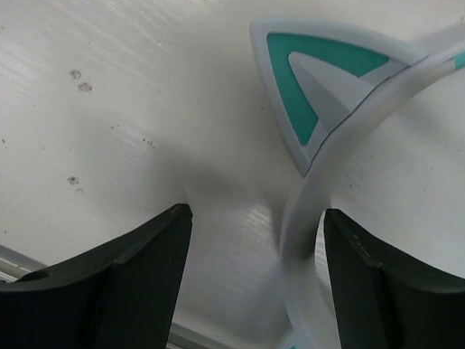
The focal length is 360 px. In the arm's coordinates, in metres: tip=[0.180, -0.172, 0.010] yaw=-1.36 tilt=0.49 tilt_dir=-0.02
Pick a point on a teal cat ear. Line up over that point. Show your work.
Teal cat ear: at (320, 66)
Going straight down, the gripper lands at: (253, 208)
Offset right in the image ≈ 0.019 m
Offset up in the image ≈ 0.061 m
Image right, in the arm's axes = (cos(yaw), sin(yaw)) = (cos(-1.36), sin(-1.36)) = (0.209, -0.978)
Image up, in the arm's axes = (-sin(yaw), cos(yaw)) = (0.978, 0.209)
Move = offset right × image right + offset up × image up = 0.019 × (0.209, -0.978) + 0.061 × (0.978, 0.209) = (0.064, -0.006) m
New position = tip + move = (0.180, -0.172) + (0.064, -0.006) = (0.244, -0.178) m
Length of the move = √(0.064² + (-0.006)²) = 0.064 m
Lined up to begin with (within 0.02 m)? 0.064 ≥ 0.02, so no
